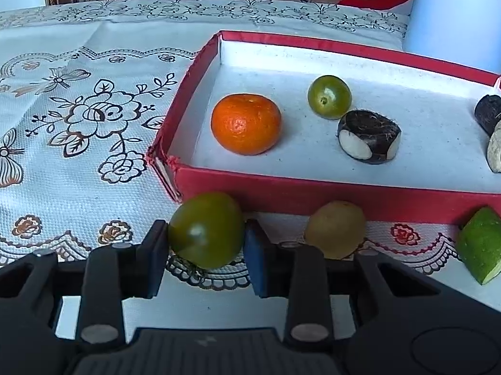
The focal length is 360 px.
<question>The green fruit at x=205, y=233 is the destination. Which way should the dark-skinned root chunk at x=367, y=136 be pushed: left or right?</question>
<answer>left</answer>
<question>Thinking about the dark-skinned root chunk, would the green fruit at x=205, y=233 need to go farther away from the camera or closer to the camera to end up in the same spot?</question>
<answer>farther</answer>
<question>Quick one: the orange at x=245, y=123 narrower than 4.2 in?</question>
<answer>yes</answer>
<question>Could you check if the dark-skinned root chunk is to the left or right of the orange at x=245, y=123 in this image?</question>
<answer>right</answer>
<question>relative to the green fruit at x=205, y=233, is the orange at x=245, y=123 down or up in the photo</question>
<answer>up</answer>
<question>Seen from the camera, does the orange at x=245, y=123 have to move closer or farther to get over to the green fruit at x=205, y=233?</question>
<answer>closer</answer>
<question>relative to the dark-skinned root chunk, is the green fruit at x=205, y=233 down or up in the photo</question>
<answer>down</answer>
